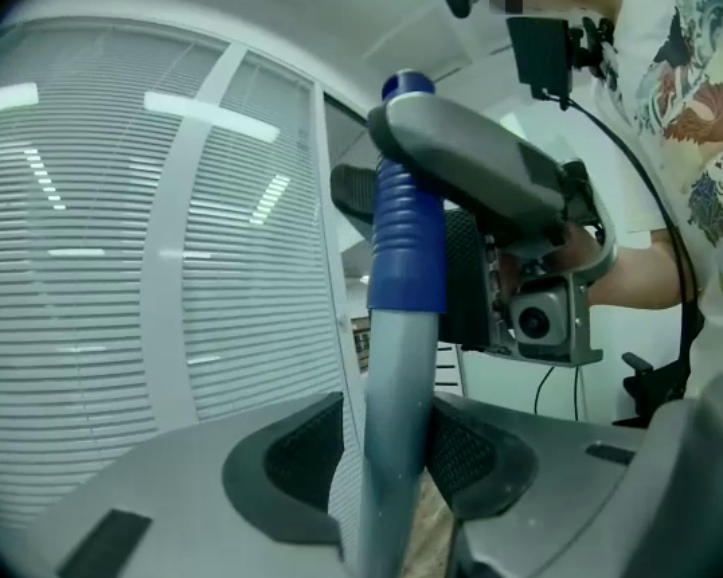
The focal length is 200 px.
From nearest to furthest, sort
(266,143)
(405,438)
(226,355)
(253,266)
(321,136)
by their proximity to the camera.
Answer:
(405,438) < (226,355) < (253,266) < (266,143) < (321,136)

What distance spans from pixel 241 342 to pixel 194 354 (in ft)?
0.367

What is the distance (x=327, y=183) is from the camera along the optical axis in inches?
30.44

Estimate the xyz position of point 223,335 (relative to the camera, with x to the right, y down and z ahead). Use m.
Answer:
(-0.325, 0.108, 0.427)

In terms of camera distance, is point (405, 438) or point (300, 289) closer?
point (405, 438)

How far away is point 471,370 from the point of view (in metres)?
1.276

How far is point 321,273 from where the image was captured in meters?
0.669

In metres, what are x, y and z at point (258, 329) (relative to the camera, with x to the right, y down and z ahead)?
(-0.264, 0.104, 0.489)

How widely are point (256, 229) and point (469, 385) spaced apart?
5.185 ft

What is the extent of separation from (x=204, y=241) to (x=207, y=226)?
1.65 inches

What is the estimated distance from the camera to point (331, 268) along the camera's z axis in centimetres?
69.5

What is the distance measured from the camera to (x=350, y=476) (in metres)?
0.527

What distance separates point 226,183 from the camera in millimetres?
498

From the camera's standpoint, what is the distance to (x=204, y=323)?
403mm

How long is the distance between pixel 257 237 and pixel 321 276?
0.766ft

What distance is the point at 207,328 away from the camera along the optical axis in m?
0.405

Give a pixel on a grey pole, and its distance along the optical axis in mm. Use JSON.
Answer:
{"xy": [393, 418], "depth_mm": 60}

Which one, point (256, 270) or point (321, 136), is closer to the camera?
point (256, 270)
